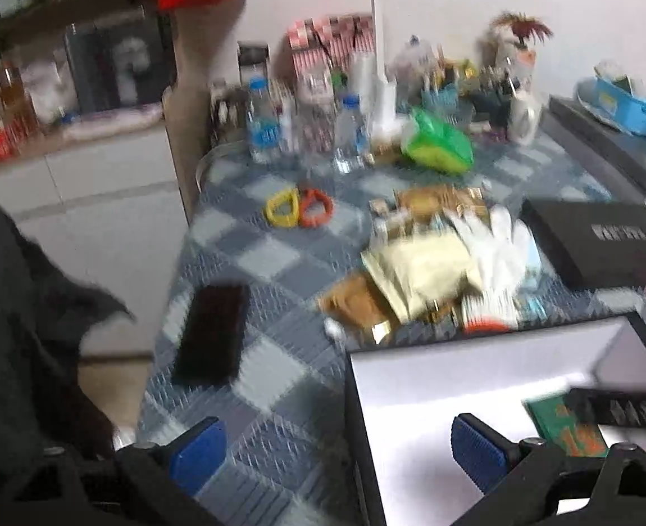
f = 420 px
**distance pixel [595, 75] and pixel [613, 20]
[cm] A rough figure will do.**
22 centimeters

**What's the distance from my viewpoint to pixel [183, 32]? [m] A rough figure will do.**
0.84 meters

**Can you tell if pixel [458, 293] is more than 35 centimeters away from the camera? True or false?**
true

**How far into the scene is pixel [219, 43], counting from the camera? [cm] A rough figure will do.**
104 centimeters

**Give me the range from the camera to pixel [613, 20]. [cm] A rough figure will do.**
95 centimeters

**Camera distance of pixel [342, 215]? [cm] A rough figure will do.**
68 centimeters

